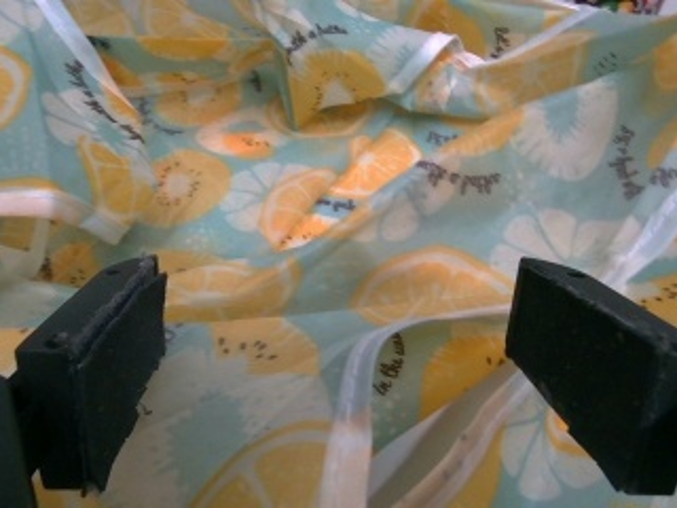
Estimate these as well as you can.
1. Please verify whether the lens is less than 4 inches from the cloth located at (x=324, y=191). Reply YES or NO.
NO
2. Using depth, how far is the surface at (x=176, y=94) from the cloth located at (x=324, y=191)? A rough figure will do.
Around 4 inches
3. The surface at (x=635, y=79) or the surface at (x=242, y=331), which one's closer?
The surface at (x=242, y=331)
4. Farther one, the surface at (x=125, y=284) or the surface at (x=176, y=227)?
The surface at (x=176, y=227)
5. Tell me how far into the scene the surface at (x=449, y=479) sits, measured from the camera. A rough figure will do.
Around 4 inches
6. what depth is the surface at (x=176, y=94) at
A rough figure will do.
Around 9 inches
